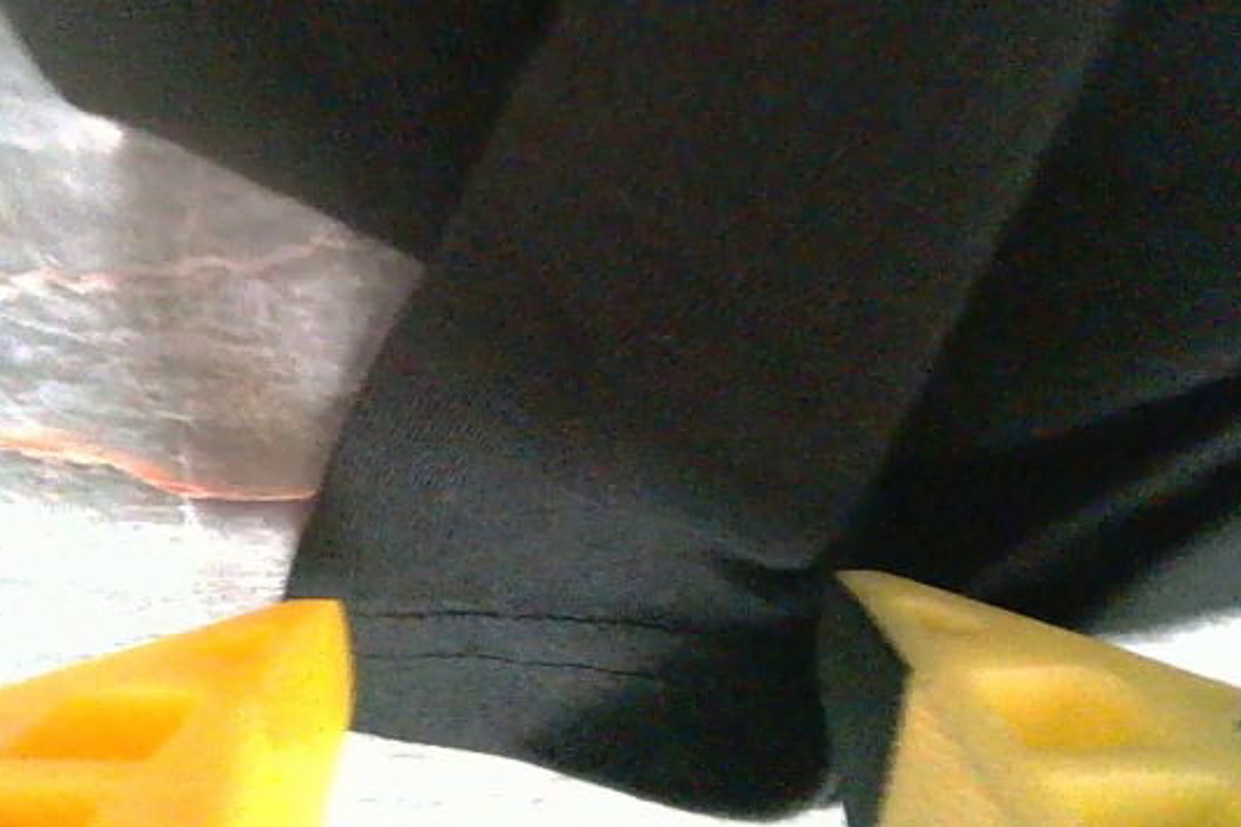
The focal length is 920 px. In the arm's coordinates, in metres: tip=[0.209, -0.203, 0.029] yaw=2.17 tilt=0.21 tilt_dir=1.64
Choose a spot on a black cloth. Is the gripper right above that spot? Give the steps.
Black cloth: pixel (825, 94)
Where the gripper would land: (564, 549)
Offset right in the picture ~ 0.022 m
Offset up in the picture ~ 0.053 m
Picture right, in the arm's axes = (cos(yaw), sin(yaw)) = (cos(2.17), sin(2.17)) = (-0.564, 0.826)
Picture up, in the arm's axes = (-sin(yaw), cos(yaw)) = (-0.826, -0.564)
Move = offset right * picture right + offset up * picture up = 0.022 * (-0.564, 0.826) + 0.053 * (-0.826, -0.564) = (-0.056, -0.012) m
New position = tip + move = (0.209, -0.203) + (-0.056, -0.012) = (0.153, -0.215) m
Distance to move = sqrt((-0.056)**2 + (-0.012)**2) = 0.057 m
Lined up (within 0.02 m)? 0.057 >= 0.02, so no
